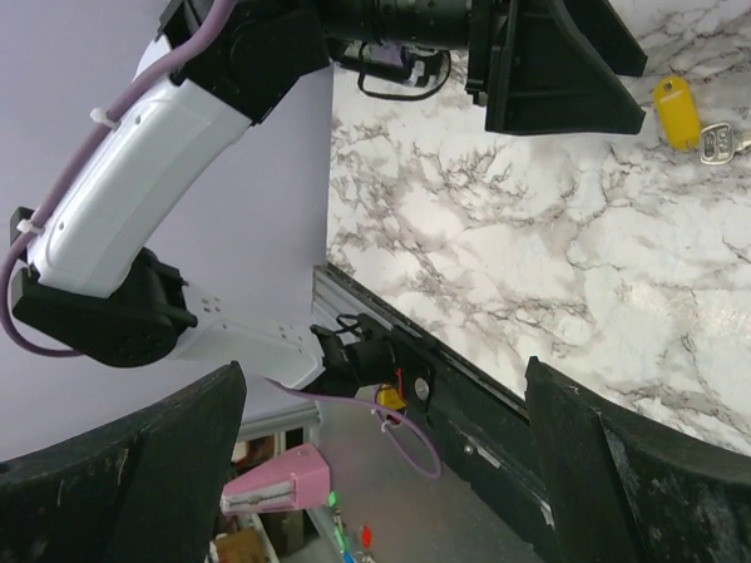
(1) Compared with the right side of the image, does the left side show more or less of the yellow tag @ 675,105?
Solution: less
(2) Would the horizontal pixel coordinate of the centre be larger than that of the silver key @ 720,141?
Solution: no
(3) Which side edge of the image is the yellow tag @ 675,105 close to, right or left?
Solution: right
